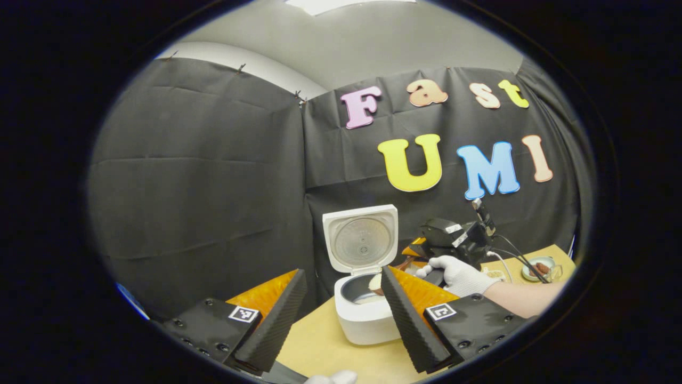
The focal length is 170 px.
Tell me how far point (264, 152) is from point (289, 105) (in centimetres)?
56.3

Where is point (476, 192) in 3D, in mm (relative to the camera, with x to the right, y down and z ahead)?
(727, -10, 708)

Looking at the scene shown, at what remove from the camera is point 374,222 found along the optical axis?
1.900 feet

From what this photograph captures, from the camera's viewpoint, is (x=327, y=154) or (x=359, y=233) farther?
(x=327, y=154)

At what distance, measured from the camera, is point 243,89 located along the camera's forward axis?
30.60 inches

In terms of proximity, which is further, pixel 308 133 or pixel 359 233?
pixel 308 133

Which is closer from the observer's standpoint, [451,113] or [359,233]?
[359,233]

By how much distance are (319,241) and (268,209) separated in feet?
1.414

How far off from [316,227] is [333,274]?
1.315 feet

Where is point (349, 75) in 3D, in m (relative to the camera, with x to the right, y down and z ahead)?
(0.132, -2.160, 2.120)

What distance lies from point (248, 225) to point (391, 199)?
0.803 m

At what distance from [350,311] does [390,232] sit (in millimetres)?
345

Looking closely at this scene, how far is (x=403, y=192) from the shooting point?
91.2 centimetres

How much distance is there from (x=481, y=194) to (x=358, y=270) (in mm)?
779

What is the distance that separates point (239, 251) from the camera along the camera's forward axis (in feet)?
2.278

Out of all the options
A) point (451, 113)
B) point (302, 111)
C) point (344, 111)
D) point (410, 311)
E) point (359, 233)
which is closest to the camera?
point (410, 311)

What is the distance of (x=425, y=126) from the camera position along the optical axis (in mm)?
830

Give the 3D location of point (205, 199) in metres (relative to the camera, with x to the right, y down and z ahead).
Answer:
(-0.618, 0.028, 0.598)

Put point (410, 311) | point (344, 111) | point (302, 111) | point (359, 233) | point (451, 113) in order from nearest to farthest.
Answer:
point (410, 311) → point (359, 233) → point (451, 113) → point (344, 111) → point (302, 111)

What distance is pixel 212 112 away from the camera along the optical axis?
62.4 cm

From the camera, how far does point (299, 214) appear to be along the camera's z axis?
1.085m

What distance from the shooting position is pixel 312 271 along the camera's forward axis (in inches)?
41.93

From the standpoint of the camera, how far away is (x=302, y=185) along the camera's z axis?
1.159 m
